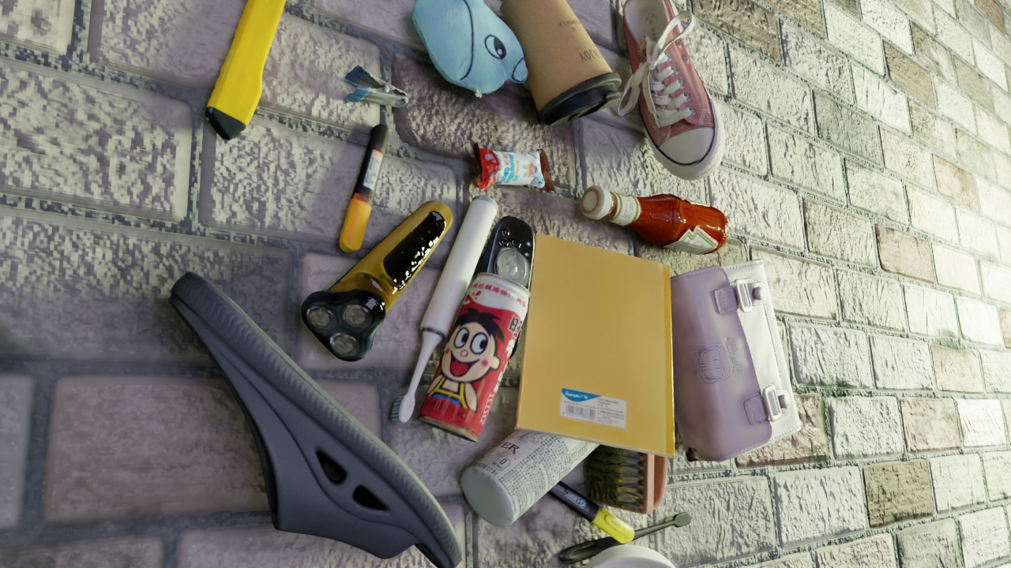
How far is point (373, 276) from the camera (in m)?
0.547
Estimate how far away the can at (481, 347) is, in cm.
60.2
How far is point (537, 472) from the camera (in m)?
0.610
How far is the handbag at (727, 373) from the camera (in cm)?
78.4
